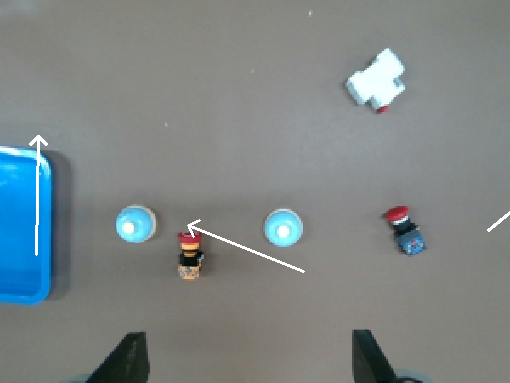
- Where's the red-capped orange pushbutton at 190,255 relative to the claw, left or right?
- left
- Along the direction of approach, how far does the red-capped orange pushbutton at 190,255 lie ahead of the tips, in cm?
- about 41.3cm
